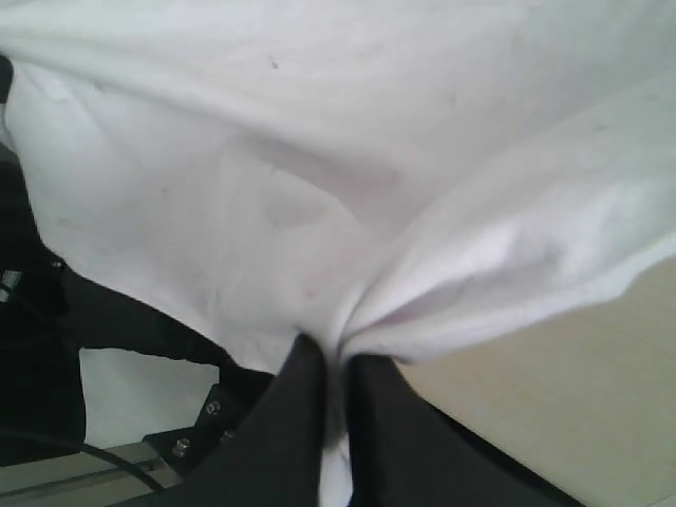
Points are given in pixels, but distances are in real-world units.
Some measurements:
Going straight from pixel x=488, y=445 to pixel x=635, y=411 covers 79 mm.
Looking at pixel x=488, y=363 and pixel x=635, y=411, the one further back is pixel x=488, y=363.
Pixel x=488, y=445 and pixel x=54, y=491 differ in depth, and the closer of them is pixel x=54, y=491.
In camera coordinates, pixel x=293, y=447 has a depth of 73 mm.
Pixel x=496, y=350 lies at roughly 309 mm from the camera.
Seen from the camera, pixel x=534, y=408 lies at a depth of 292 mm.
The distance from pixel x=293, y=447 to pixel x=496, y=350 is 259 mm.
